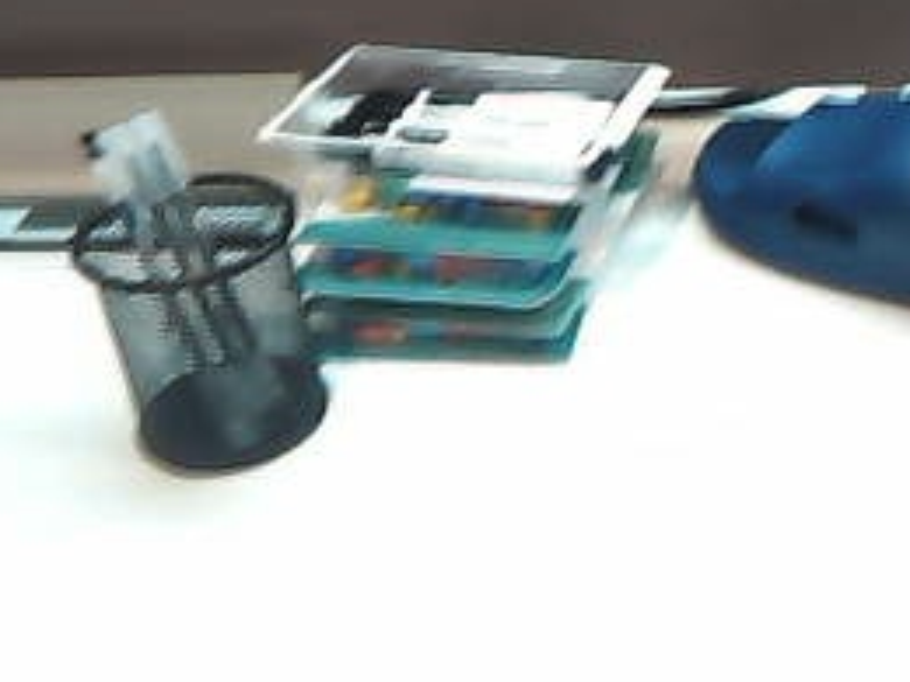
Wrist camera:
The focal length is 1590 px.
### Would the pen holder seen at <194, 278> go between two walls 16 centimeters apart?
yes

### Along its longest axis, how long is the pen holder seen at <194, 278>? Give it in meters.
It's about 0.12 meters long.

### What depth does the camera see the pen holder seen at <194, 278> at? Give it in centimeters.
The pen holder seen at <194, 278> sits about 62 centimeters away.

